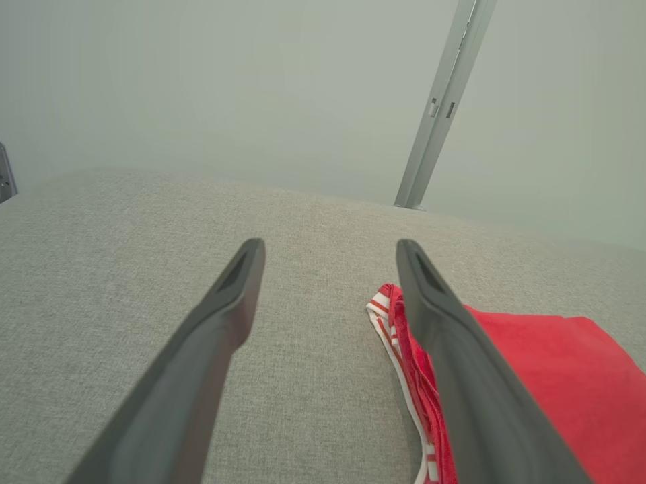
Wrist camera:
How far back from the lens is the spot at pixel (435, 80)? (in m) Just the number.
0.586

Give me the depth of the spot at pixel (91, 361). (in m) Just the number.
0.203

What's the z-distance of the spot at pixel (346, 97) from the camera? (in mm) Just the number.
602

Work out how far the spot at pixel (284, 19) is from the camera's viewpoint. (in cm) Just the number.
52.6

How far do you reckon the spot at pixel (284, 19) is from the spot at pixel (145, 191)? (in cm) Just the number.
37.2

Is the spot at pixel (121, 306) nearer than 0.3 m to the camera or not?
Yes.

